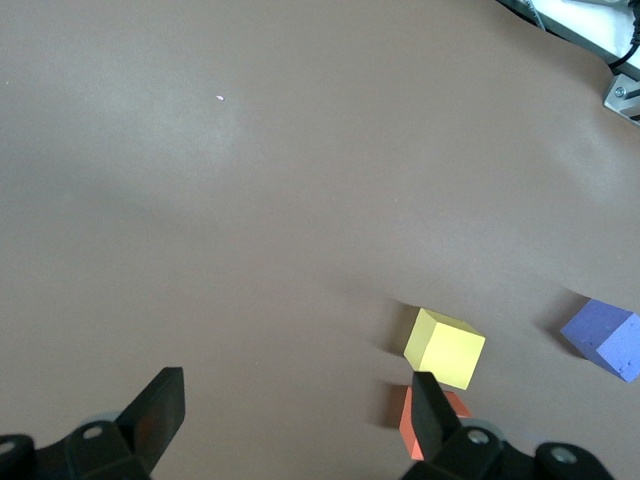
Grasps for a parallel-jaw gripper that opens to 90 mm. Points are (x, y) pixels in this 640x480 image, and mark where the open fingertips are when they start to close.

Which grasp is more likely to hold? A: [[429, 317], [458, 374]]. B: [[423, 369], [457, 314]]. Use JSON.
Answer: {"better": "B", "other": "finger_hits_object"}

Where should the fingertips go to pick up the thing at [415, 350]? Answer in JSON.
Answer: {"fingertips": [[428, 378], [453, 311]]}

